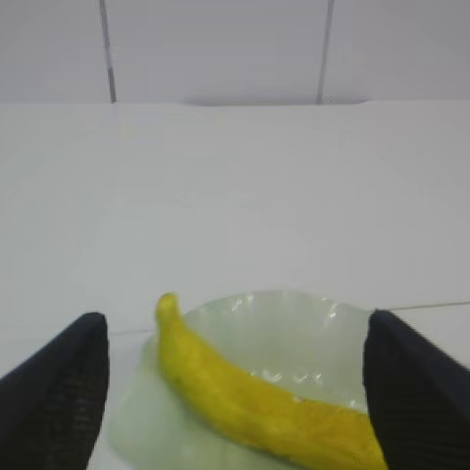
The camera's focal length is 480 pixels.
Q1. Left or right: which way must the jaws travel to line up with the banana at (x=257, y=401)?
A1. right

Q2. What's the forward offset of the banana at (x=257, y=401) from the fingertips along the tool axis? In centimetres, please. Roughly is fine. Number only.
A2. 15

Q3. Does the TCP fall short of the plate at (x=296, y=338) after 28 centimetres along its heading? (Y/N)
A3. N

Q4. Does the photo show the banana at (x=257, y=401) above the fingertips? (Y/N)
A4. N

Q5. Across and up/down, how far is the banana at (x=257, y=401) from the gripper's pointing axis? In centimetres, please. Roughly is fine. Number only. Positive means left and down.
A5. (-2, 15)

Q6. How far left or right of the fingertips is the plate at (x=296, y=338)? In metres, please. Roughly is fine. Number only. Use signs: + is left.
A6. -0.05

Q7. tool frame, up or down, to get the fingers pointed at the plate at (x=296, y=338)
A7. down

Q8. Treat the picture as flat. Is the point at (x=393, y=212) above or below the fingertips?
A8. above

